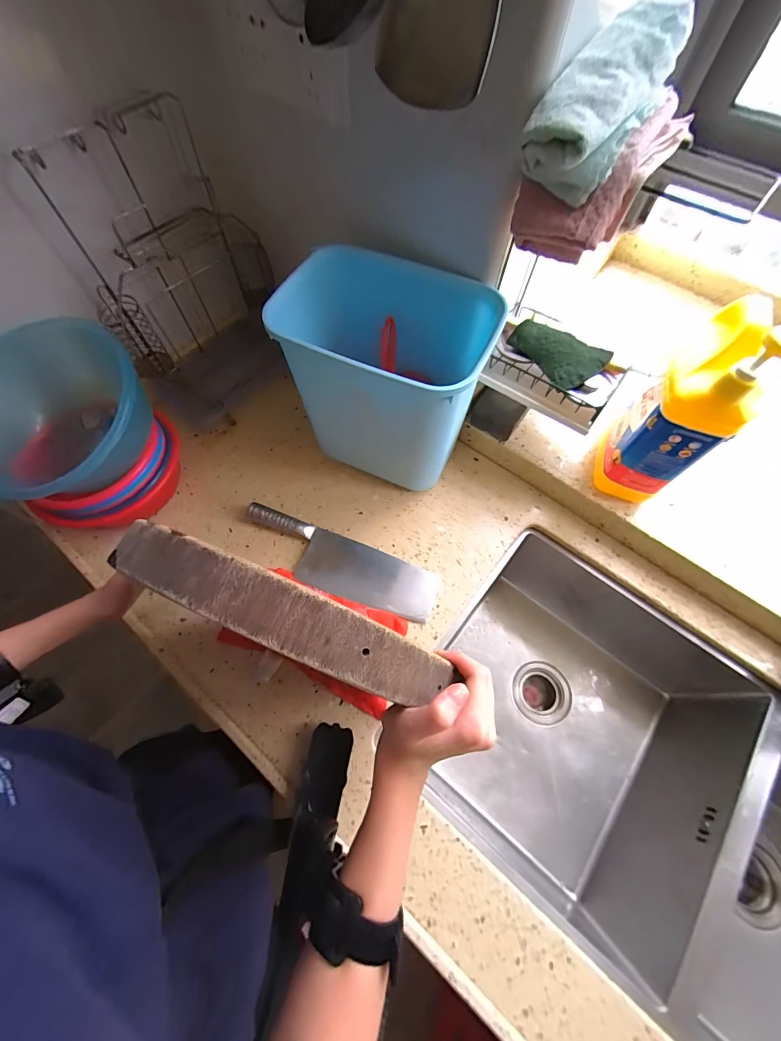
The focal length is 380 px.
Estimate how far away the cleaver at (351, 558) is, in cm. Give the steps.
Opposite edges: (247, 520), (438, 594)
Physical size: about 32.1 cm
Apparent size = sqrt((438 - 247)^2 + (594 - 520)^2) = 205 px
Distance from the camera = focal length * physical size / apparent size = 380 * 32.1 / 205 = 59.5 cm
